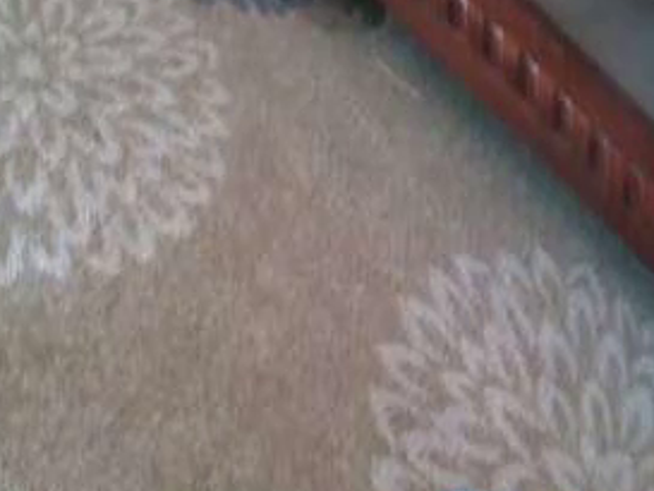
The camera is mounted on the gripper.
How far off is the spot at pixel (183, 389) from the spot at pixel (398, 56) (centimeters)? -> 41.7 centimeters.
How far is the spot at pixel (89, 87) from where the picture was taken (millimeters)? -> 675 millimeters.
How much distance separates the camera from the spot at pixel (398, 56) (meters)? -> 0.861 meters.
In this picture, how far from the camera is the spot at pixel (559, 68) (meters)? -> 0.685 meters.
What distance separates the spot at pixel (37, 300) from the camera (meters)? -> 0.558 meters.
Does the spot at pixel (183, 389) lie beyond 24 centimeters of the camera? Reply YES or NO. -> YES.
